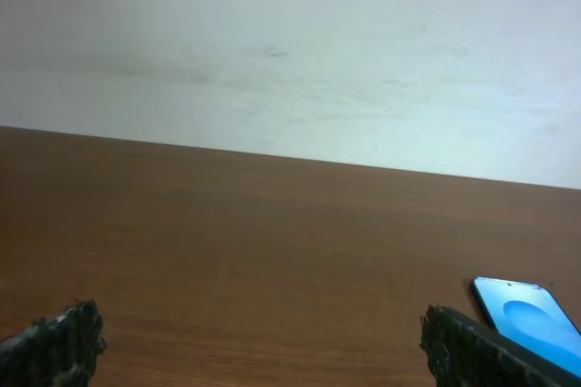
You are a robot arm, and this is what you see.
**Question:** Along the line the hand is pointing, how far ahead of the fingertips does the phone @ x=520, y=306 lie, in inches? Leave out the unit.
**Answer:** 7.4

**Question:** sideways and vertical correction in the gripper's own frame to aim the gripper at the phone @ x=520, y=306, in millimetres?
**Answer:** right 245; down 173

